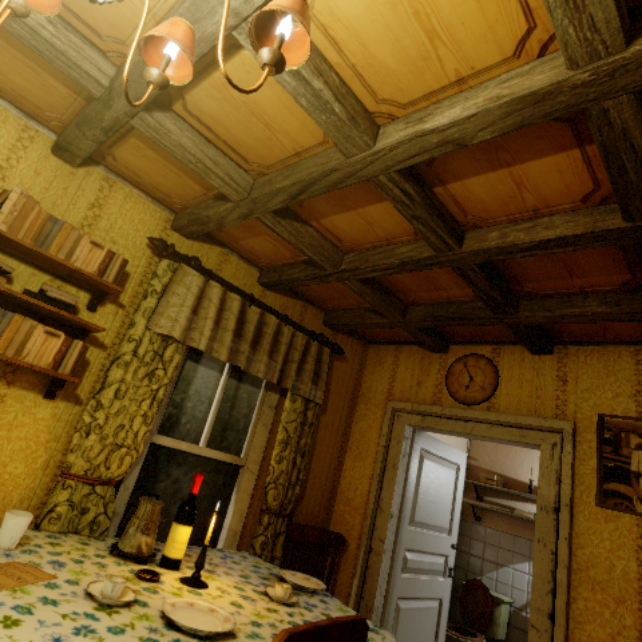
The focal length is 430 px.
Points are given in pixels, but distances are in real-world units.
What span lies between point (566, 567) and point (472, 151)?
2.61m

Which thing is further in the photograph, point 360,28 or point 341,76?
point 341,76

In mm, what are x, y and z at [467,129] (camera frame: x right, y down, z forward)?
(533, -708, 1562)

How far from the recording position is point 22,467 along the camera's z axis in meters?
2.27

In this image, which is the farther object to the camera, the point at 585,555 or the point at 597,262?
the point at 585,555

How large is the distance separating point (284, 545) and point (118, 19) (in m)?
3.52

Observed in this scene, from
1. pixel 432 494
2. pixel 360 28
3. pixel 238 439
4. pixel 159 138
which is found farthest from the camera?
pixel 432 494

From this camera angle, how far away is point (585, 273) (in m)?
2.48

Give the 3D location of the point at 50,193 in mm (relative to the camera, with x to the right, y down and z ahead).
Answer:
(-1586, -751, 2384)

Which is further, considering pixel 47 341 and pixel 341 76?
pixel 47 341

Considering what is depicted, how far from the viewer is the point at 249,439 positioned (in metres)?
3.44

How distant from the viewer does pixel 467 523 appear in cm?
587

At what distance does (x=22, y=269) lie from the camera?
2.28 m

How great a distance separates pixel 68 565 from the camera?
188cm

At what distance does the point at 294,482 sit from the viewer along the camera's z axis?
353 cm

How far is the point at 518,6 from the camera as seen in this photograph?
1251 millimetres

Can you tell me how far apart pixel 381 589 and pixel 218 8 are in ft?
13.1

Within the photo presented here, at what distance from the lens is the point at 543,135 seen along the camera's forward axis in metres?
1.67

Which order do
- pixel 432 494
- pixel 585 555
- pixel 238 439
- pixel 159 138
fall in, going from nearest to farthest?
pixel 159 138 < pixel 585 555 < pixel 238 439 < pixel 432 494

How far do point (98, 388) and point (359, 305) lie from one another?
7.06ft

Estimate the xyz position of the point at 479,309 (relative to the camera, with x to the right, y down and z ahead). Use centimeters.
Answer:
(111, -9, 310)

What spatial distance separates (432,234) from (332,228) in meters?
0.66

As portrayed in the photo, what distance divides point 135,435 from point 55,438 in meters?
0.43
